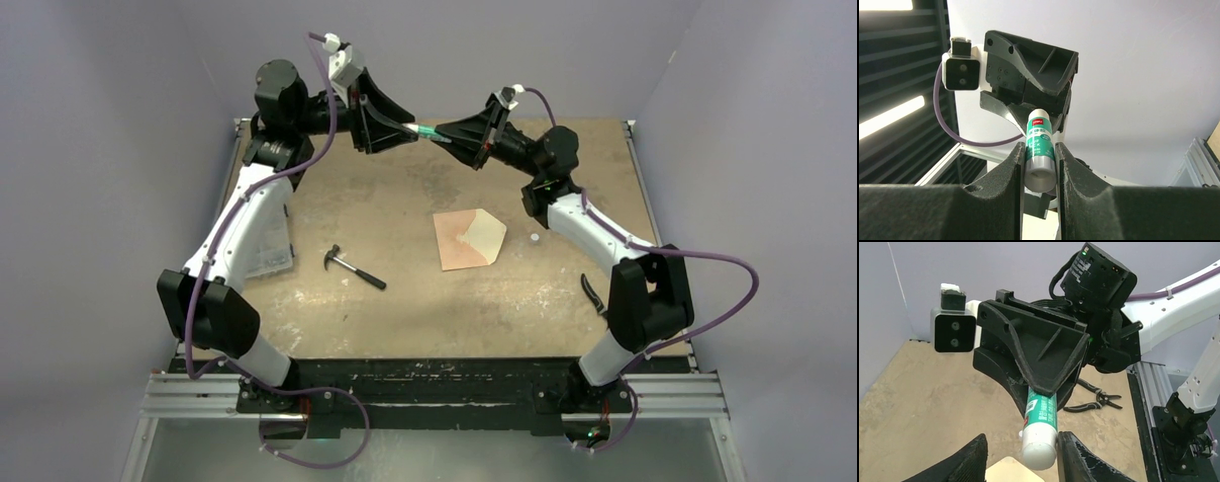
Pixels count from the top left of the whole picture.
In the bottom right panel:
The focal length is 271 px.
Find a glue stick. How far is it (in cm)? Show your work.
Location: (1040, 420)
Edges: (1023, 427), (1057, 430)
Apparent size = sqrt((1057 - 1023)^2 + (430 - 427)^2) = 34 px
True size: about 1.8 cm
Distance = focal length * true size / apparent size = 271 * 1.8 / 34 = 14.3 cm
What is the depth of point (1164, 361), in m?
0.867
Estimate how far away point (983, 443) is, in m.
0.131
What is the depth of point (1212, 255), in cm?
62.4
